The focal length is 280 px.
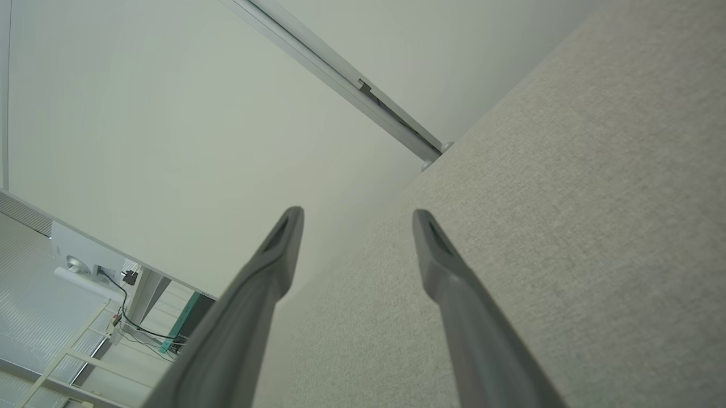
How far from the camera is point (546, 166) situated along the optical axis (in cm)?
22.5

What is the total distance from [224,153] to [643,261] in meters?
0.82

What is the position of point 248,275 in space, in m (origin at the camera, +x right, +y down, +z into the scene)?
(-0.031, 0.020, 0.075)

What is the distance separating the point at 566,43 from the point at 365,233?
0.36 metres

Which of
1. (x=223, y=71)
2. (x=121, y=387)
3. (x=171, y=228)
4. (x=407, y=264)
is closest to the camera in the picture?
(x=407, y=264)

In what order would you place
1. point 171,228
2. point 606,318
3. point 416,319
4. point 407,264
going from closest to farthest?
point 606,318, point 416,319, point 407,264, point 171,228

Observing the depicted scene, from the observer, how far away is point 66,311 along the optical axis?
87.72 inches

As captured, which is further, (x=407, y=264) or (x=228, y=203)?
(x=228, y=203)

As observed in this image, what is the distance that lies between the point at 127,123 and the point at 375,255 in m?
0.79

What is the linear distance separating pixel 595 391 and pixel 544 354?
0.03m

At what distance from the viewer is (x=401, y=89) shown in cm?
62.0

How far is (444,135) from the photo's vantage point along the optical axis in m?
0.67

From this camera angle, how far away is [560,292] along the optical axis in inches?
6.43

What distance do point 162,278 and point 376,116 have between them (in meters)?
1.43

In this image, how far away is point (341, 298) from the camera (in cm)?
38.6

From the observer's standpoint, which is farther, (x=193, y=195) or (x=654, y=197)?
(x=193, y=195)

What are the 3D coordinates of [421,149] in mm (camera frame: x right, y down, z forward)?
(150, -131, 701)

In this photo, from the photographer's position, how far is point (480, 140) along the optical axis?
343 millimetres

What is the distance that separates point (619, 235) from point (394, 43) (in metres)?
0.54

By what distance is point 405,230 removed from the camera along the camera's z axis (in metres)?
0.35

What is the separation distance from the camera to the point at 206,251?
0.98 meters

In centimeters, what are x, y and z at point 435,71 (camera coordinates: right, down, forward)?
(15.9, -27.9, 59.1)

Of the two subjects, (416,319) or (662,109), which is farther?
(416,319)
